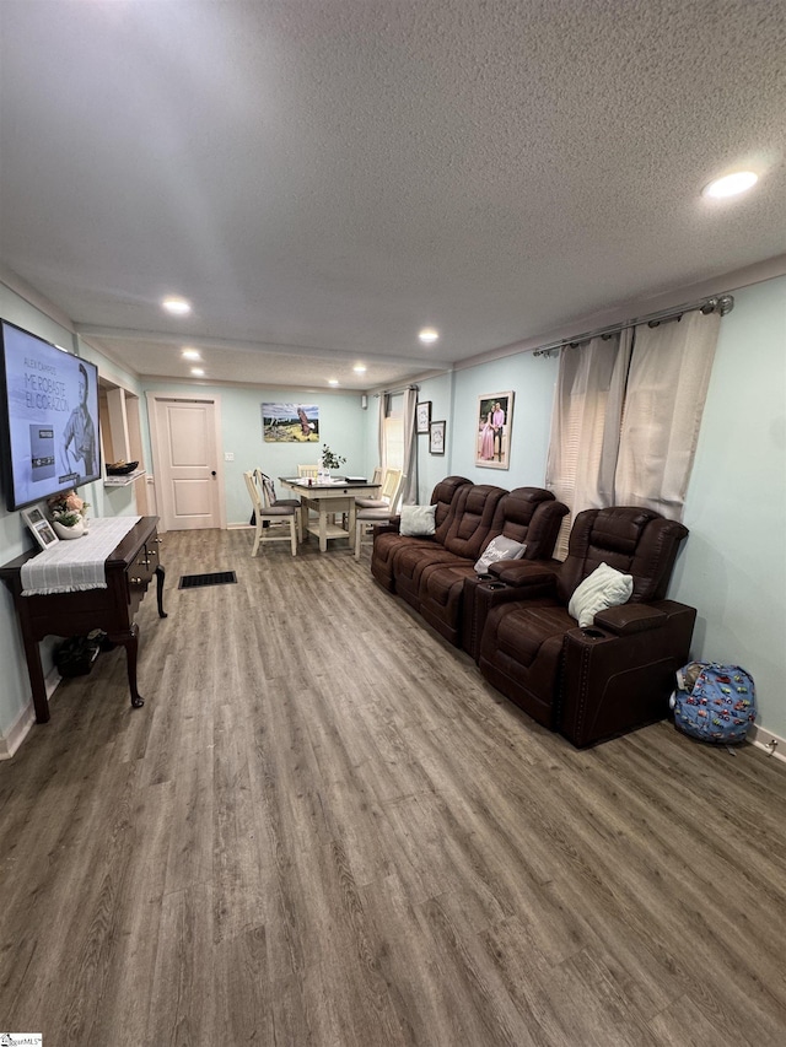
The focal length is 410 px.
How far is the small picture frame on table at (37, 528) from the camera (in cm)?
227.7
